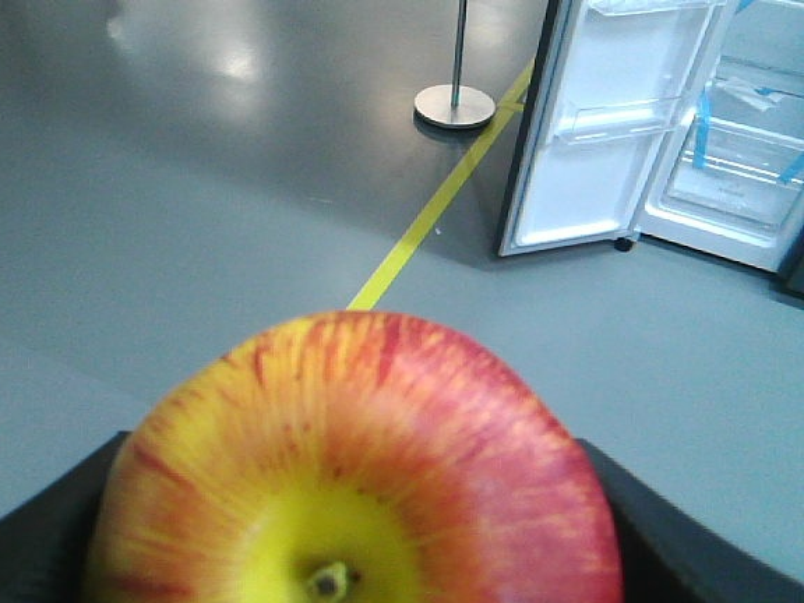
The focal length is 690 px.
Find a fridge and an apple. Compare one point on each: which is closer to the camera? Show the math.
Fridge: pixel (662, 131), depth ≈ 155.6 cm
Apple: pixel (355, 494), depth ≈ 8.7 cm
Depths: 8.7 < 155.6
Closer to the camera: apple
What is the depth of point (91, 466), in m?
0.103
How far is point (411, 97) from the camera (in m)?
2.473
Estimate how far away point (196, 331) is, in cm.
162.2
